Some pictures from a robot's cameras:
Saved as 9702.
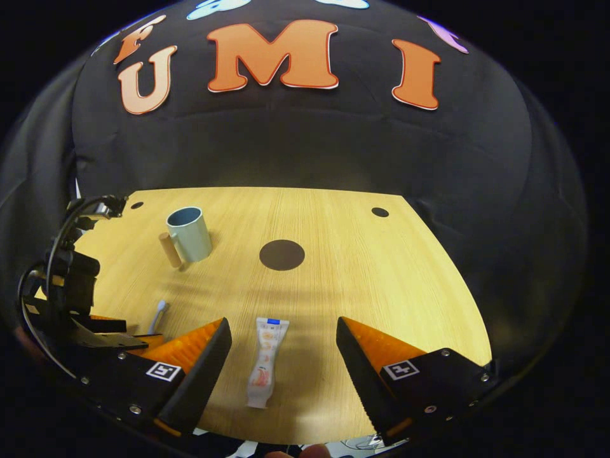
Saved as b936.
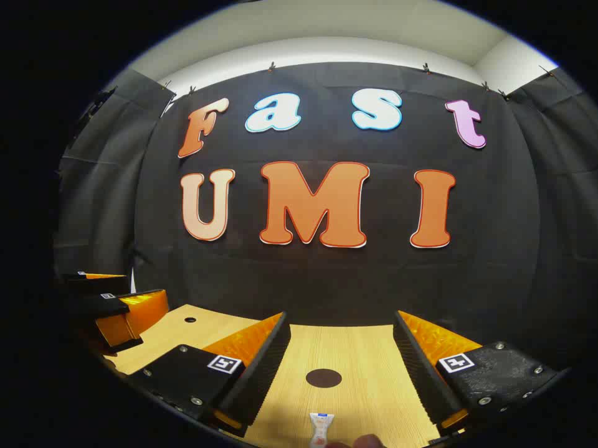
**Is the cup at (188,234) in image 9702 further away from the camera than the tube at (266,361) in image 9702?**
yep

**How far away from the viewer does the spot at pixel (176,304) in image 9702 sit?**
255 millimeters

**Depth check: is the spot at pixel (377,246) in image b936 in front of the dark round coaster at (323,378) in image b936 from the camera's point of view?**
nope

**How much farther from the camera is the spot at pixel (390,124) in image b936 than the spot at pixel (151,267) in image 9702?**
257 millimeters

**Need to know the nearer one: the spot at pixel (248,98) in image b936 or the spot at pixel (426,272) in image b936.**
the spot at pixel (426,272) in image b936

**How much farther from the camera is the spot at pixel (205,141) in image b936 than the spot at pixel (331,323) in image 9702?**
421 millimeters

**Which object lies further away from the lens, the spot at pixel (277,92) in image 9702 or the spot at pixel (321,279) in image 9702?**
the spot at pixel (277,92) in image 9702

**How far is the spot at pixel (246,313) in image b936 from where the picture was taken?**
680 millimeters

